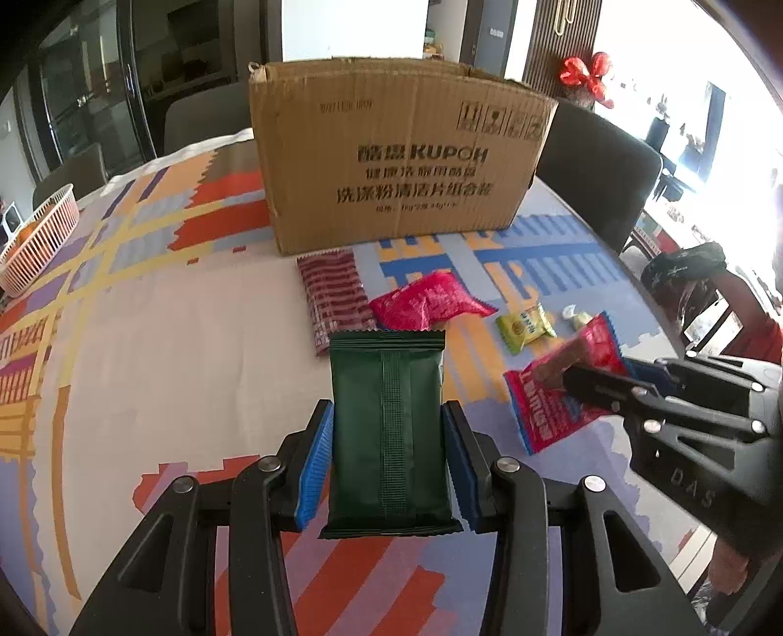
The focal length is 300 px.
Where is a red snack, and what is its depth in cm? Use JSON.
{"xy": [436, 297], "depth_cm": 18.6}
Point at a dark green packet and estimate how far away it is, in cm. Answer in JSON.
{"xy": [390, 484], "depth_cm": 10.4}
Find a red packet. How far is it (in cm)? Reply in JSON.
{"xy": [547, 414], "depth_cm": 15.1}
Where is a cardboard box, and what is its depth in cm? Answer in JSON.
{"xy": [371, 148], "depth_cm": 17.9}
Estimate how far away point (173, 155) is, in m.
0.431
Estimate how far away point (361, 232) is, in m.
0.245
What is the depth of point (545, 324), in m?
0.202
